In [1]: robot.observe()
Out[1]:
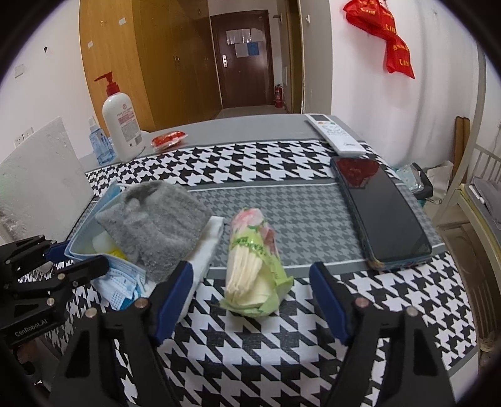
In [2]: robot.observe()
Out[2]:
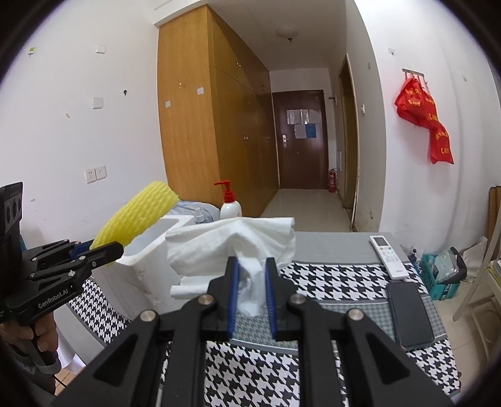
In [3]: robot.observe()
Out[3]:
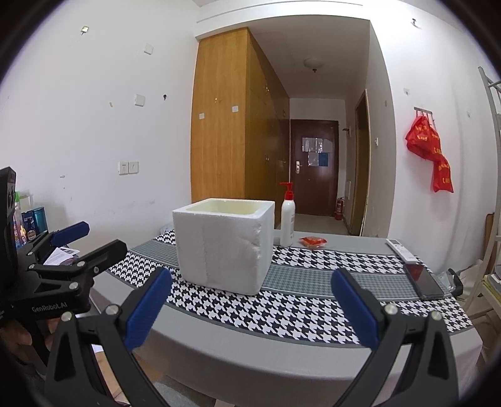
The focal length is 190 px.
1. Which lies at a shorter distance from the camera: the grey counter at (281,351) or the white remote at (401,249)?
grey counter
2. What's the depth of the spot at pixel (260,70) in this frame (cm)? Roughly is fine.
178
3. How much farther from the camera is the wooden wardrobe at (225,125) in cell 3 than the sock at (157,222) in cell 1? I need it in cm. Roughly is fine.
149
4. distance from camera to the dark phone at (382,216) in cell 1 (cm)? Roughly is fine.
15
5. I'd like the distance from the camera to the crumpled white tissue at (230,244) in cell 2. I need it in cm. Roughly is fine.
12
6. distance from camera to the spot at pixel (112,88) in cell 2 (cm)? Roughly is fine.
94
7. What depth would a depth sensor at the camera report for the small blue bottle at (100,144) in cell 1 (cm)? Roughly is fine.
33
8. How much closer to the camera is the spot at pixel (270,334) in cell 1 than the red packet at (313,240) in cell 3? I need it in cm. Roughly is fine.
47
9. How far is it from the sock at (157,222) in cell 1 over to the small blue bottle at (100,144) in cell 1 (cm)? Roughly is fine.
39
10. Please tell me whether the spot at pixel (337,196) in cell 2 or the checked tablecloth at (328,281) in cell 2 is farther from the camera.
spot at pixel (337,196) in cell 2
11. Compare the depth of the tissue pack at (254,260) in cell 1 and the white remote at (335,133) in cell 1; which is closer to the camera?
tissue pack
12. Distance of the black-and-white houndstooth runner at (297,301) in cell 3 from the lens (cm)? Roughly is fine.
34
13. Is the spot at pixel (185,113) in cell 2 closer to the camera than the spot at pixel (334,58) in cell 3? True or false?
true
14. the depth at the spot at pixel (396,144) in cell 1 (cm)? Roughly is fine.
110
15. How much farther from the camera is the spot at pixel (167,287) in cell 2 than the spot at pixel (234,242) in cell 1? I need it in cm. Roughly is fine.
14
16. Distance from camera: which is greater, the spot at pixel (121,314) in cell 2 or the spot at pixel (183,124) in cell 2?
spot at pixel (183,124) in cell 2
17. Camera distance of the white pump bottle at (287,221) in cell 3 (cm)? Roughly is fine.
57
